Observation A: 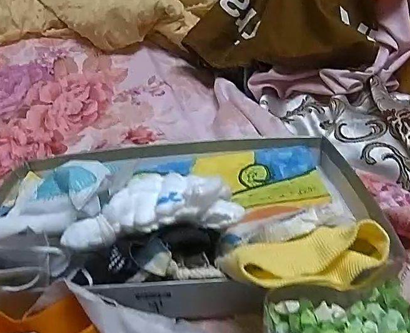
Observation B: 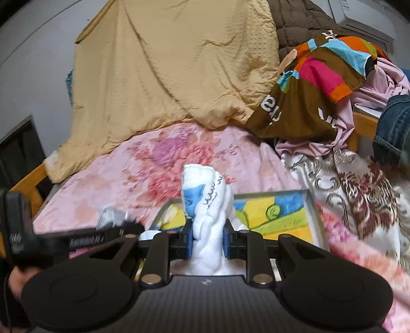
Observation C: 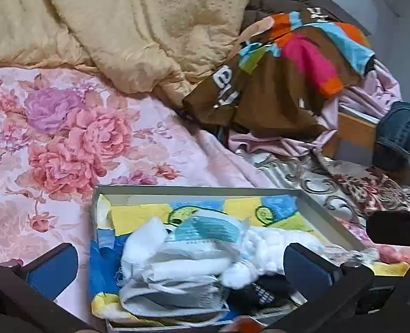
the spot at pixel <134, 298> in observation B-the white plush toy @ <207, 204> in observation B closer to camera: spot at pixel <134, 298> in observation B
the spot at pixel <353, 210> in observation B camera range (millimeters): 269
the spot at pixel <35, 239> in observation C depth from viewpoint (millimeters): 327
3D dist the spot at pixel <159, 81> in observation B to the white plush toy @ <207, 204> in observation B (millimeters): 860
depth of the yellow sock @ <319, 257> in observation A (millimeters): 266
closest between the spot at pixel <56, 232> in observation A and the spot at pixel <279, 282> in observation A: spot at pixel <279, 282> in observation A
